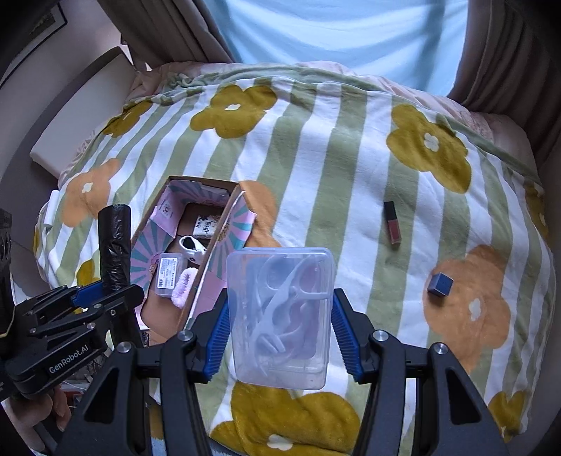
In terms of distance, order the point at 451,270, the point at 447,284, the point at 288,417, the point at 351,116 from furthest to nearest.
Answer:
the point at 351,116 → the point at 451,270 → the point at 447,284 → the point at 288,417

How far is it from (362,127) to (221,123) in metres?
0.378

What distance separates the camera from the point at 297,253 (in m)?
0.114

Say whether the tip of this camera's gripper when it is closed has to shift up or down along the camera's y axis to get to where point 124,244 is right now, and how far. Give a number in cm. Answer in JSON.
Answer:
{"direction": "up", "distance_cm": 3.2}

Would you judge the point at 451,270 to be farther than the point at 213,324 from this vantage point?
Yes

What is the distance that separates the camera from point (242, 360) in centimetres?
11.5

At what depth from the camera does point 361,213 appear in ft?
1.344

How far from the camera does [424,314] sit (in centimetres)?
32.5

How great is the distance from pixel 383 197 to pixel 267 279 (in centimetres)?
37.8

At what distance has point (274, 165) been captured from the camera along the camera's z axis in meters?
0.473

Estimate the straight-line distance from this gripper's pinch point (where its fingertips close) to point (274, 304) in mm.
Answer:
16

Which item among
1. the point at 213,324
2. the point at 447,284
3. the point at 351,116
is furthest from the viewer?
the point at 351,116

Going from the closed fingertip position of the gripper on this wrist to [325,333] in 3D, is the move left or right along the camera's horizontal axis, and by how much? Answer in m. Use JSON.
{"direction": "right", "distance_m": 0.023}

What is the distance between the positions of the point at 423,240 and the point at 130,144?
919mm

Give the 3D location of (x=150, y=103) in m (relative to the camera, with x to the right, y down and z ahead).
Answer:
(-0.566, -0.590, 0.663)

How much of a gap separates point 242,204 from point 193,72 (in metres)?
0.810

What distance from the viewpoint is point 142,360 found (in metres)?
0.060

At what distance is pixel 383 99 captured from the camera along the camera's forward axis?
1.544 feet

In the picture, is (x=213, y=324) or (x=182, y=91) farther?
(x=182, y=91)

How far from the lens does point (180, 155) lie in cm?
51.0

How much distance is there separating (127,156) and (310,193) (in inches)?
24.14

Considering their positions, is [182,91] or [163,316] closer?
[163,316]

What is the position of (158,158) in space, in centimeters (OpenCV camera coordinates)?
(-35.9, -23.8, 52.4)

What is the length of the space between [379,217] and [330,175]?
136 millimetres

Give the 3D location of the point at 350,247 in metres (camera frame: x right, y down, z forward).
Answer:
(0.134, 0.015, 0.396)

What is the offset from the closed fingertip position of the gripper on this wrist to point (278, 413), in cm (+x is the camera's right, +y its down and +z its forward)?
(-0.4, 24.3, 13.1)

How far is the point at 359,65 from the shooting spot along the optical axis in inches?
26.50
